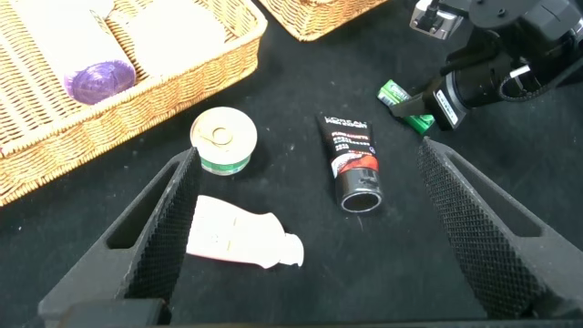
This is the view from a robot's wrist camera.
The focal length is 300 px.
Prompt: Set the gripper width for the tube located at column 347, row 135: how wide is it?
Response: 49 millimeters.

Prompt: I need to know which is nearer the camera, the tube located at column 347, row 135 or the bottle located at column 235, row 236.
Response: The bottle.

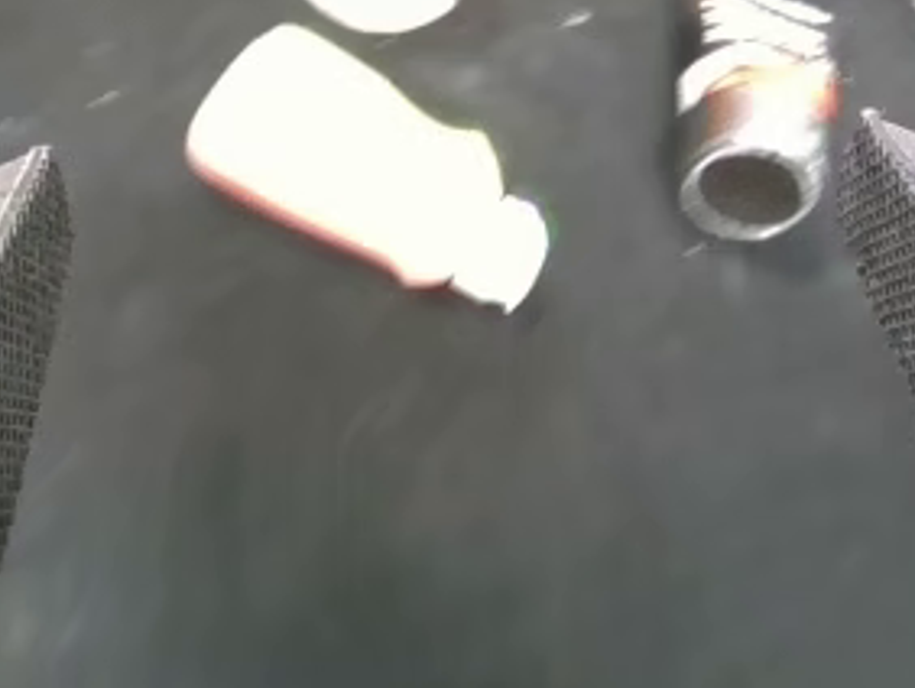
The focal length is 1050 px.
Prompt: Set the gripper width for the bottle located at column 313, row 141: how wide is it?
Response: 51 millimeters.

